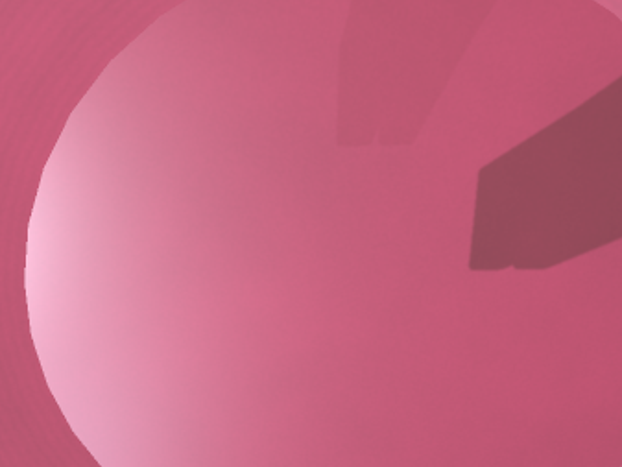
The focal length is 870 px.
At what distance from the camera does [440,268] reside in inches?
6.60

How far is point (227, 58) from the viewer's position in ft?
0.492

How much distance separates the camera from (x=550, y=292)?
0.171 metres

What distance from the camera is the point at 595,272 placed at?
0.557 feet

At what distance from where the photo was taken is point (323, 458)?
183 millimetres

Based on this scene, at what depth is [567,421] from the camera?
0.183 meters

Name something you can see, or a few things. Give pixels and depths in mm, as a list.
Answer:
- plate [268,250]: 164 mm

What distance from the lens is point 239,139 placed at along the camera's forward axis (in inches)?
6.12

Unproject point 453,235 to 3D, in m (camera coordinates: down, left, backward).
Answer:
(0.000, -0.027, -0.165)

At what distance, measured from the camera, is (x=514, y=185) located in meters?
0.162

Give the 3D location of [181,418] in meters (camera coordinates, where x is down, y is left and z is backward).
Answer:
(0.038, 0.026, -0.177)
